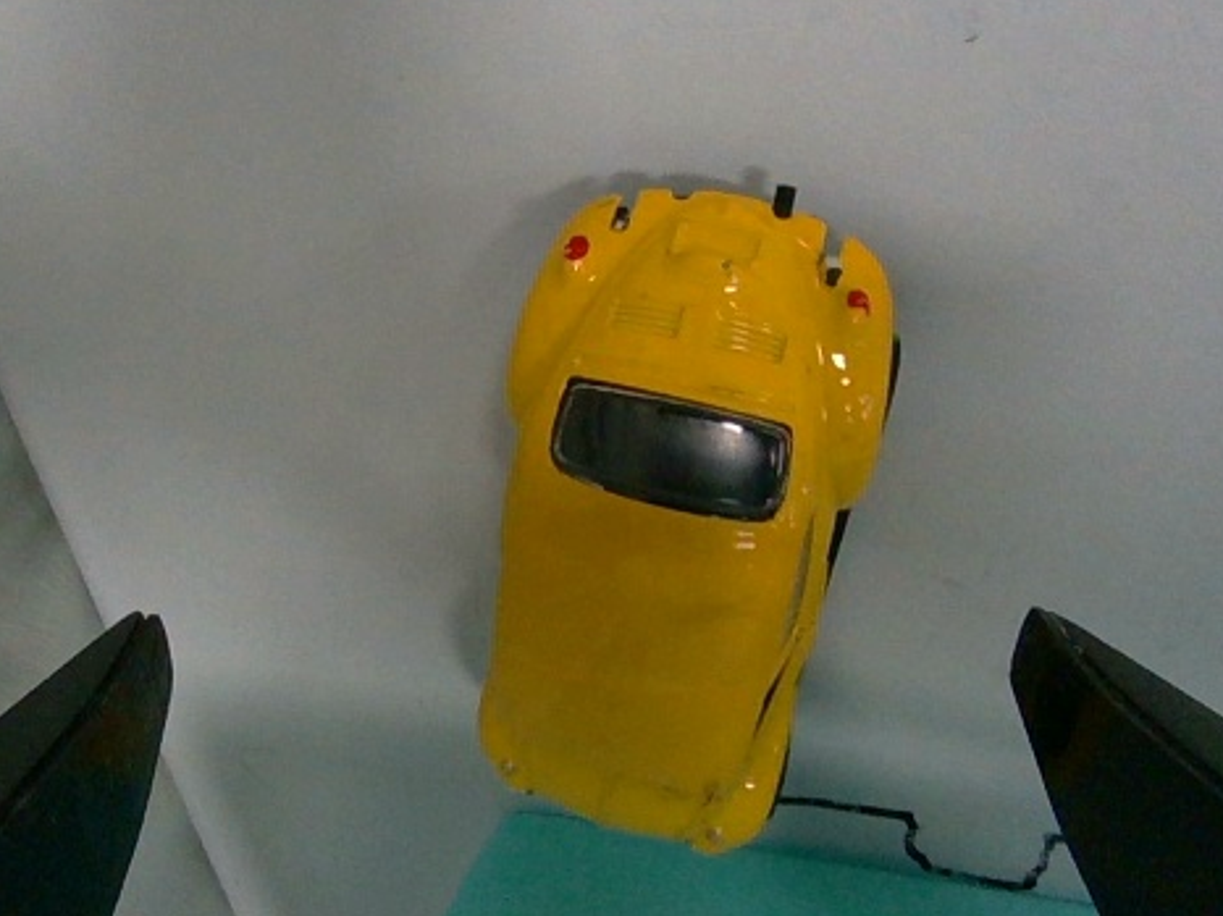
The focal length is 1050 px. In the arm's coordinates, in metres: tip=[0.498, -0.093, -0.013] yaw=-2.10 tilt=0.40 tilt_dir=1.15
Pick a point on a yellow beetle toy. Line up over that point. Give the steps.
Yellow beetle toy: pixel (691, 518)
Going straight down, the gripper lands at: (631, 500)
Offset right in the image: about 0.007 m
Offset up in the image: about 0.000 m
Image right, in the arm's axes = (cos(yaw), sin(yaw)) = (cos(-2.10), sin(-2.10)) = (-0.505, -0.863)
Image up, in the arm's axes = (-sin(yaw), cos(yaw)) = (0.863, -0.505)
Move = offset right * image right + offset up * image up = 0.007 * (-0.505, -0.863) + 0.000 * (0.863, -0.505) = (-0.004, -0.006) m
Target = tip + move = (0.498, -0.093) + (-0.004, -0.006) = (0.494, -0.099) m
Distance to move = sqrt((-0.004)^2 + (-0.006)^2) = 0.007 m
Lined up before the move (within 0.02 m)? 0.007 < 0.02, so yes
